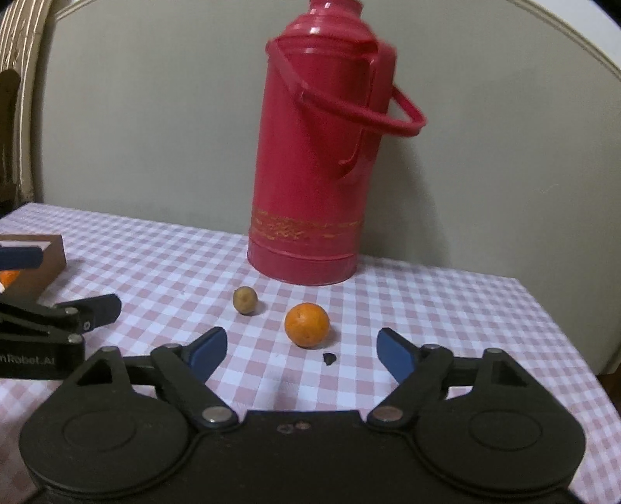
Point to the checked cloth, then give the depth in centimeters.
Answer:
[427, 310], 32.6 centimeters

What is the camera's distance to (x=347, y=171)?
28.6cm

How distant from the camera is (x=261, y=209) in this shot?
34.0 centimetres

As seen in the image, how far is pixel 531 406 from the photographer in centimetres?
4.8

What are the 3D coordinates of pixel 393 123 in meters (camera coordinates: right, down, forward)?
(0.080, -0.128, 0.235)

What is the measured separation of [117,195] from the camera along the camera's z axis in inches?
20.03

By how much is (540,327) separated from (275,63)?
475 mm

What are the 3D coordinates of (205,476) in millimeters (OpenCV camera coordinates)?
(-17, 37, 38)

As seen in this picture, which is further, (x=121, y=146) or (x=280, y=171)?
(x=121, y=146)

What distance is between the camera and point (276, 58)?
243 mm

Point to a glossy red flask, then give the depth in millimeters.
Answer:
(321, 155), 285 millimeters

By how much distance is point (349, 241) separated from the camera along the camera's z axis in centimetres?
35.0

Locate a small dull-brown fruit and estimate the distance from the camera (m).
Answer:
(245, 300), 0.269 m

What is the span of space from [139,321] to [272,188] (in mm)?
203

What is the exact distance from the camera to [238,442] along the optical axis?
1.89 inches

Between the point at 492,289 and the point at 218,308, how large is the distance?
40.7 centimetres

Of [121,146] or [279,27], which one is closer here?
[279,27]

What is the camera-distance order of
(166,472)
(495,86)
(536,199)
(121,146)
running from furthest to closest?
(121,146)
(536,199)
(495,86)
(166,472)

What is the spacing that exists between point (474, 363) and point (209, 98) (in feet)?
1.654

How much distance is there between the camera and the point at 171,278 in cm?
31.8
